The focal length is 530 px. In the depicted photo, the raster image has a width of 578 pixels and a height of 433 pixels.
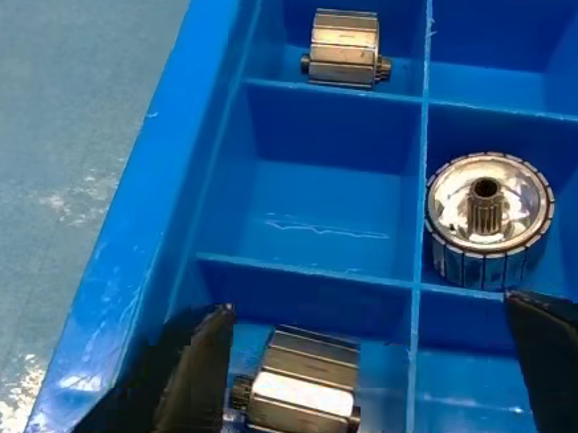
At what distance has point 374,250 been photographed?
0.16 m

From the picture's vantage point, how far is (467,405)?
0.13 m

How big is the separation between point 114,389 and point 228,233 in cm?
7.2

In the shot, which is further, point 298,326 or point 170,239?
point 298,326

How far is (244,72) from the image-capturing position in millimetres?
145

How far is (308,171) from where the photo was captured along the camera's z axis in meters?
0.17

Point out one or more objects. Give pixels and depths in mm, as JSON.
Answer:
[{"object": "roller", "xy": [290, 408], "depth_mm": 108}]

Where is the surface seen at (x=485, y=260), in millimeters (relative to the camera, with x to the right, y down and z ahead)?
(52, 12, 134)

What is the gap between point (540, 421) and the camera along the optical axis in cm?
8.8

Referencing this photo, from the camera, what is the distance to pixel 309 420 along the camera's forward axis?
10.7 cm

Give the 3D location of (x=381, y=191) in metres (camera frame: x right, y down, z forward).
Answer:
(0.030, -0.008, 0.166)

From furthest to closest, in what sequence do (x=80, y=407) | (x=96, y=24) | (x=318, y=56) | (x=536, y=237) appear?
(x=96, y=24) > (x=318, y=56) > (x=536, y=237) > (x=80, y=407)

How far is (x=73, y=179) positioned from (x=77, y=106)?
0.03 metres

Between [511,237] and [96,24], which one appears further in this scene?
[96,24]

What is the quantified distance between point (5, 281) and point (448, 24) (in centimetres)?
16.8

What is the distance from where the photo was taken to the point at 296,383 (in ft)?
0.36

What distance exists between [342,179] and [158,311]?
0.09 m

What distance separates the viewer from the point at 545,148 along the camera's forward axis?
14.7 centimetres
